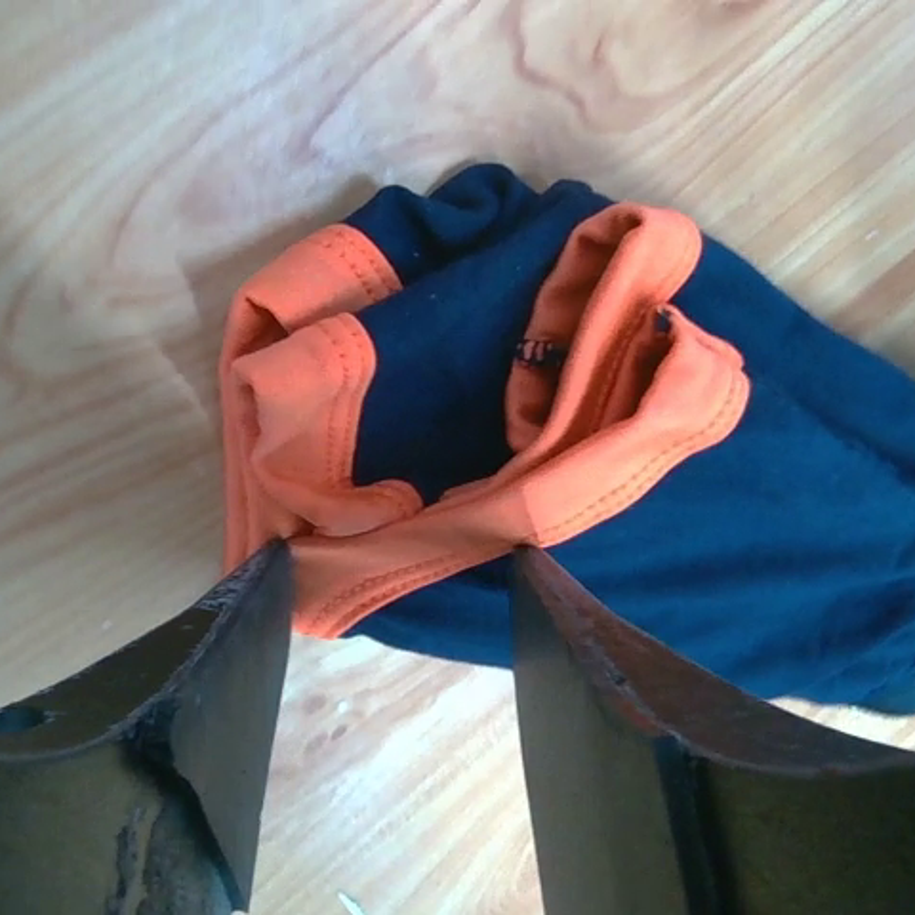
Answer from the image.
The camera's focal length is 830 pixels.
What's the depth to the underwear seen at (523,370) (centimetres)?
around 14cm
Which way is the underwear from the fingertips, left or right, and how far (centimetres)?
2cm right
